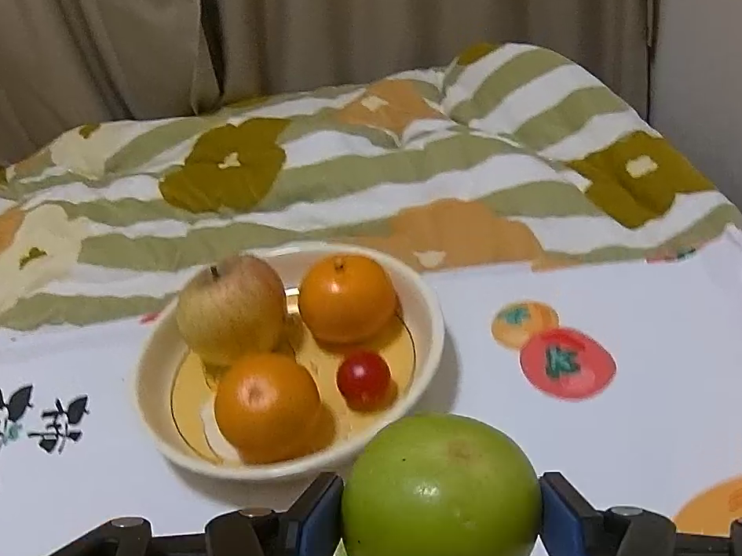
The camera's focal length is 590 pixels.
Query: Would a depth camera at this viewpoint give the apple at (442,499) a greater depth reading than the small red tomato at (363,378)? Format: JSON
Result: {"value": "no"}
Query: Suppose a leash fixed at the camera lets a toy go as far as the apple at most. Could the toy get to the small red tomato at (363,378)? Format: JSON
Result: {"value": "no"}
Query: Viewing this photo on a small screen that starts at the top and scrolls down, which of the apple or the small red tomato at (363,378) comes into view first? Format: JSON
Result: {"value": "the small red tomato"}
